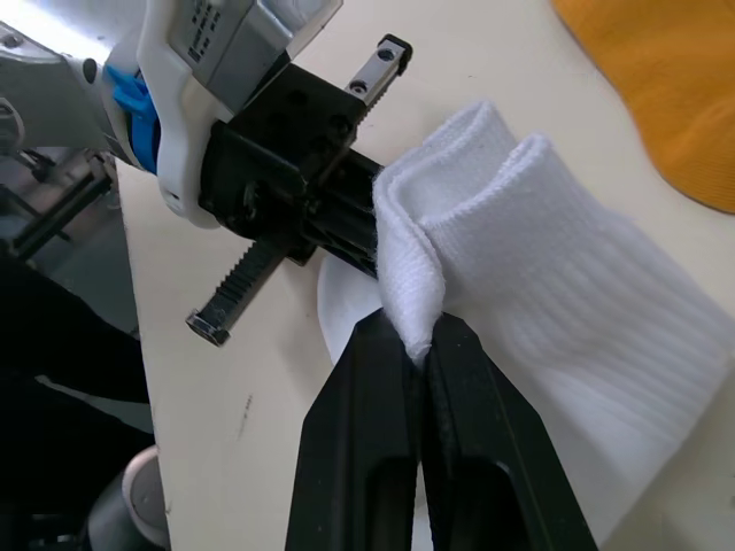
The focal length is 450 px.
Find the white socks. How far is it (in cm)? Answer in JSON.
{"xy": [550, 311], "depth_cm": 9.2}
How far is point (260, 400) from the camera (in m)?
0.176
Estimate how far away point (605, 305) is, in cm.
9.5
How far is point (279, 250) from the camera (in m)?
0.147
